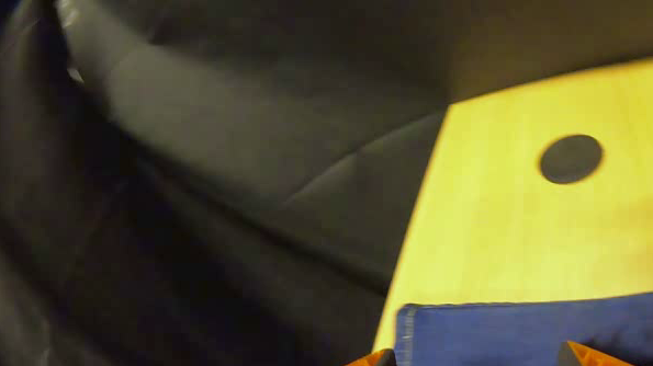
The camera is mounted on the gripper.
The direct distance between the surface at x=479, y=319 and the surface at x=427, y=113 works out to 312 mm.
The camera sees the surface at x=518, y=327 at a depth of 183 mm.
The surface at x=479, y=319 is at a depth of 209 mm.
